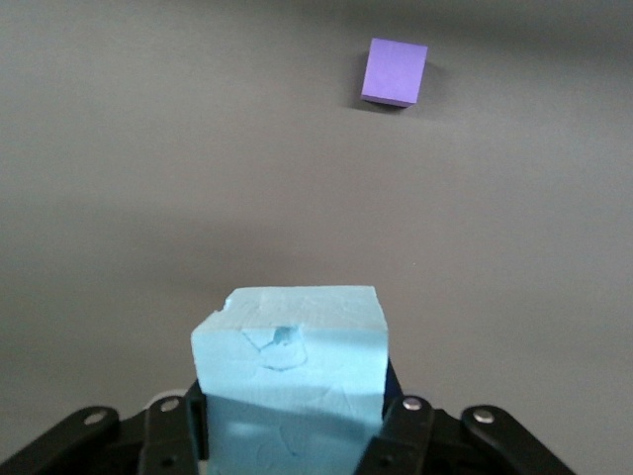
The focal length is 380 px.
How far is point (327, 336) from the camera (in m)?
0.114
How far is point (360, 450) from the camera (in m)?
0.122
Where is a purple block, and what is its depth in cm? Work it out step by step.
Pixel: (394, 69)
Endpoints: (367, 68), (421, 78)
Size in the image = sqrt((421 - 367)^2 + (78 - 68)^2) = 55 px
Real size ≈ 6.2 cm
Depth = focal length * real size / size in the image = 380 * 6.2 / 55 = 42.8 cm
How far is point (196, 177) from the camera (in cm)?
52.7
